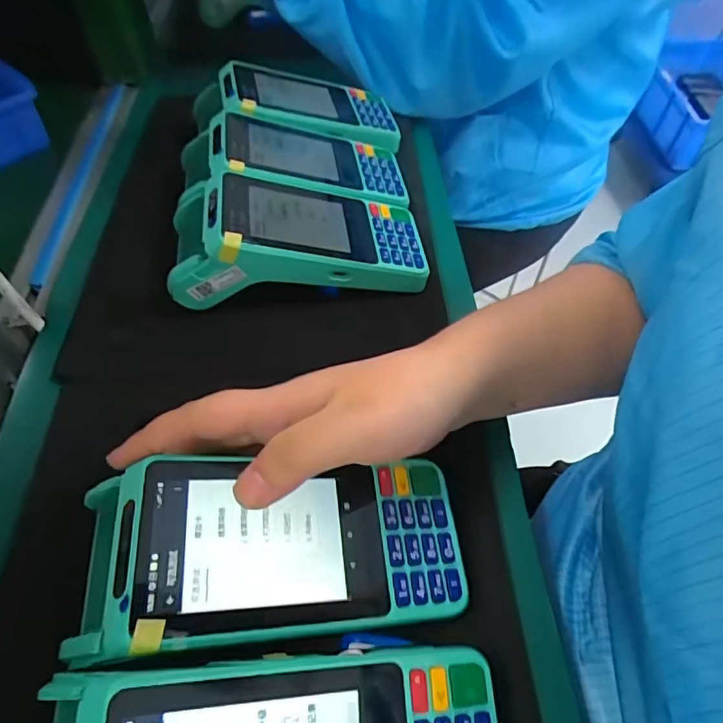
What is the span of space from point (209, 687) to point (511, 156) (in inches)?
24.71

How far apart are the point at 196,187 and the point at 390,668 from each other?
31.5 cm

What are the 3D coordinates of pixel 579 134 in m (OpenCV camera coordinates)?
(0.266, -0.278, 0.631)

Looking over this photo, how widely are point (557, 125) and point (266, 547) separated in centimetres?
60.4

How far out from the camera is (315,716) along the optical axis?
180mm

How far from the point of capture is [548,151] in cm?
63.3

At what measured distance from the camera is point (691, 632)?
0.155 m

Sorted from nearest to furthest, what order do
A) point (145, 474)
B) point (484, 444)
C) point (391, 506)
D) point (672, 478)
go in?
point (672, 478) < point (145, 474) < point (391, 506) < point (484, 444)

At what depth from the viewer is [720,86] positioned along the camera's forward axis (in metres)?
1.885

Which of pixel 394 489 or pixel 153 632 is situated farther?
pixel 394 489

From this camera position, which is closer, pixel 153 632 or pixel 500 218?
pixel 153 632

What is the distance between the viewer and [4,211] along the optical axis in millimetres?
470

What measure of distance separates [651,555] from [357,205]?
28.7cm

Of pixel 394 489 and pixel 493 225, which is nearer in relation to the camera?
pixel 394 489

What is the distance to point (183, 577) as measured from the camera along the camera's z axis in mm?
199

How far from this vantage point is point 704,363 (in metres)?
0.171

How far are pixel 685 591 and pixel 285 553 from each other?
0.144 metres

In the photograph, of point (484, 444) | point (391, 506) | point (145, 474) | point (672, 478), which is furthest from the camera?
point (484, 444)

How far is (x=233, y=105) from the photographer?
15.60 inches

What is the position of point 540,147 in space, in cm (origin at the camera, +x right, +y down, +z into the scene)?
(21.8, -26.1, 63.0)

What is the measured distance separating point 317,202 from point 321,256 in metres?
0.059

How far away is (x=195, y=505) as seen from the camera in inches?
8.44

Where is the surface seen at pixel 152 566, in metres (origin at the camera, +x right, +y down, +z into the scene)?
(-0.080, 0.078, 0.197)
